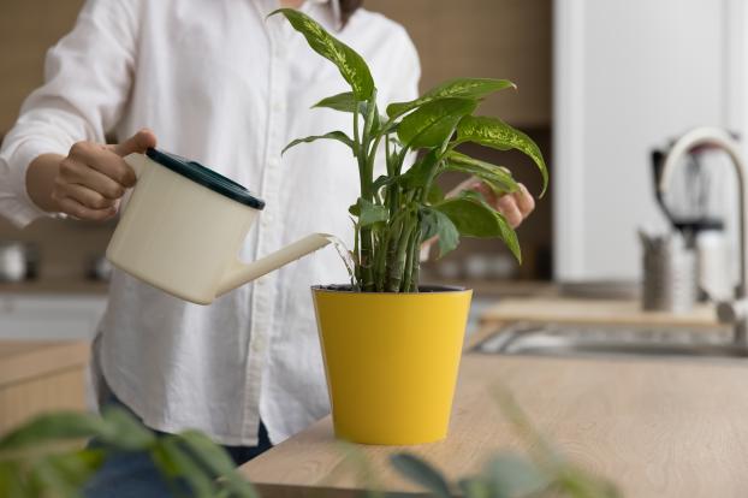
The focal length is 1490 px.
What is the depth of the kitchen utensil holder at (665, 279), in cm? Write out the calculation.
Edge pixels: (670, 239), (669, 312)
Real size ≈ 18.6 cm
Size in pixels = √((670 - 669)² + (312 - 239)²) = 73 px
Distance from the camera = focal length × real size / size in pixels = 1490 × 18.6 / 73 = 379.6 cm
